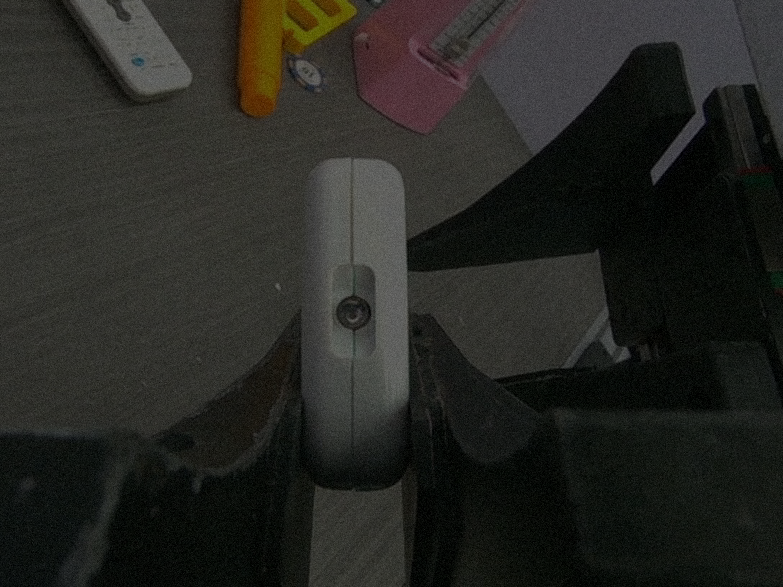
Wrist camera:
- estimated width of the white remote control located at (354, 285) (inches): 0.6
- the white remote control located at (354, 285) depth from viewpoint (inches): 3.8
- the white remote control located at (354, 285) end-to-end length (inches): 2.0
